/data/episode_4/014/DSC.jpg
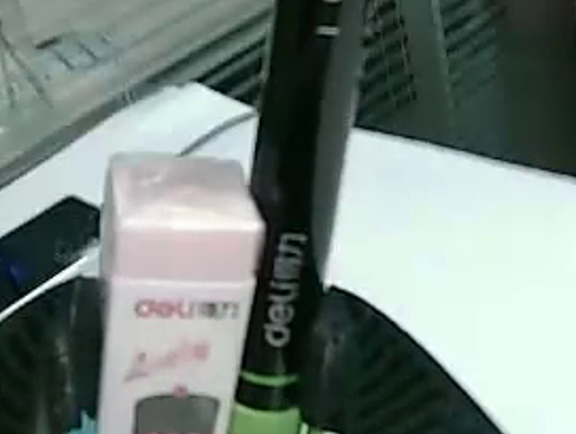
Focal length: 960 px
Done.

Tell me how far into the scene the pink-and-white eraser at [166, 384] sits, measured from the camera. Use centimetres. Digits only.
13.1
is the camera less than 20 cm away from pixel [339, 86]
yes
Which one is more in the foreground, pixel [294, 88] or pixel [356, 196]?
pixel [294, 88]
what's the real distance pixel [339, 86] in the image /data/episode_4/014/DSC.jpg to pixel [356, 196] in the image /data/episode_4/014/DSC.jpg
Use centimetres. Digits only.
47.9
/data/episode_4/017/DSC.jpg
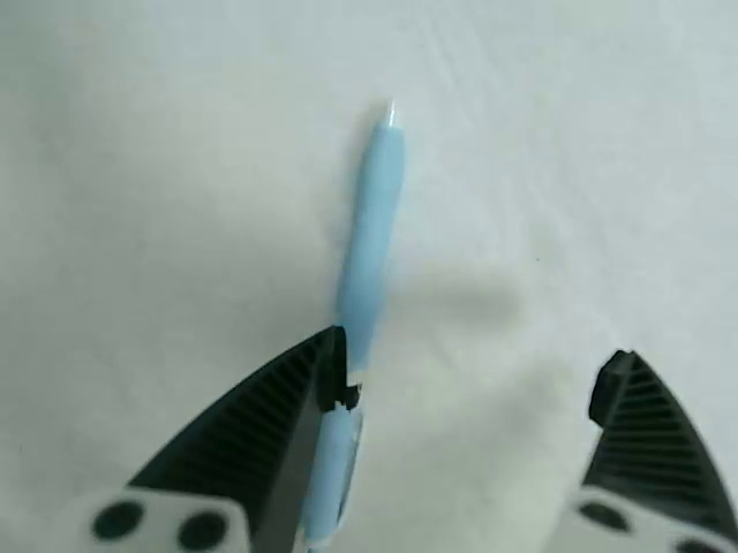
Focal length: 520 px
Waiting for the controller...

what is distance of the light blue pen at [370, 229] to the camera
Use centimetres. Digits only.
15.3
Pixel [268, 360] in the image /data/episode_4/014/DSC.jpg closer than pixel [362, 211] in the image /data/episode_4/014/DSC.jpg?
yes
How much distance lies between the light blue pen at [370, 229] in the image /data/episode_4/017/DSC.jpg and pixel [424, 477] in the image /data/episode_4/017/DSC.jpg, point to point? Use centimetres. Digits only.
9.1
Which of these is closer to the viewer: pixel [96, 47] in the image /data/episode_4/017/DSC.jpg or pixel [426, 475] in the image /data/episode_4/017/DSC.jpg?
pixel [96, 47] in the image /data/episode_4/017/DSC.jpg
